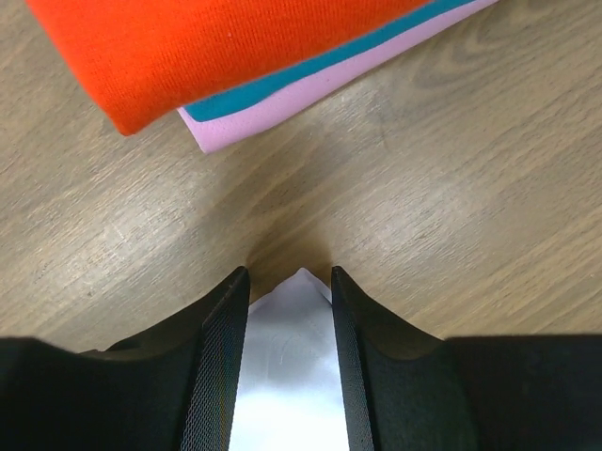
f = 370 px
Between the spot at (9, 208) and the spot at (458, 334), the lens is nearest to the spot at (9, 208).
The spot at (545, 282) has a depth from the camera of 164 mm.
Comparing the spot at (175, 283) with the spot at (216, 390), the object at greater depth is the spot at (175, 283).
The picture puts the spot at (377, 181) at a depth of 148 mm.
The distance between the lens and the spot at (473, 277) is 161 mm.
